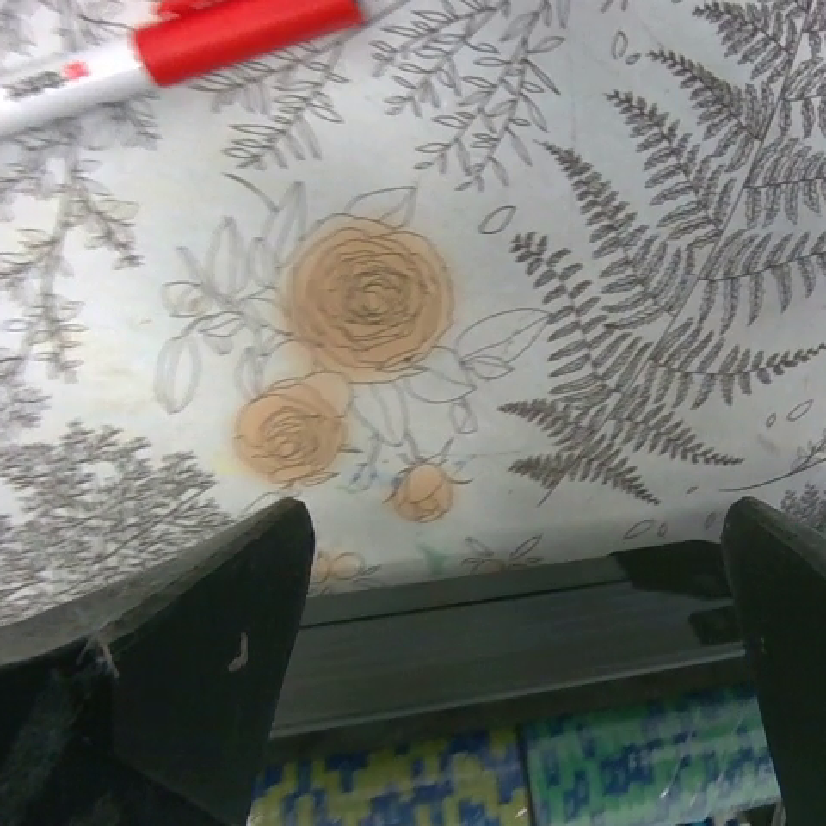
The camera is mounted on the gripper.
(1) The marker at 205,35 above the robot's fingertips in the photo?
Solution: yes
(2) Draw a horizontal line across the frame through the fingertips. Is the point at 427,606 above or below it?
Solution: below
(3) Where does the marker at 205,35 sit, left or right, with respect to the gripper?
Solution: left
